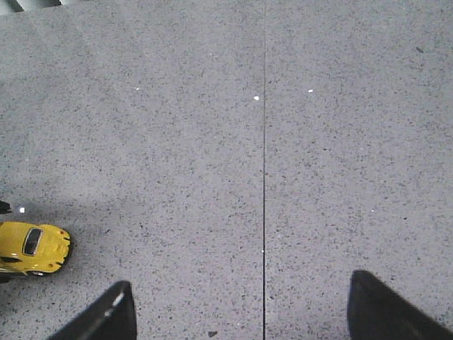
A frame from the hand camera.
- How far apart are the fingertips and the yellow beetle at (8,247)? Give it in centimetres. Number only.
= 32.9
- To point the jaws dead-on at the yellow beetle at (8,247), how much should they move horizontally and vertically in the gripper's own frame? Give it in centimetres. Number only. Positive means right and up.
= -20.8, -10.5
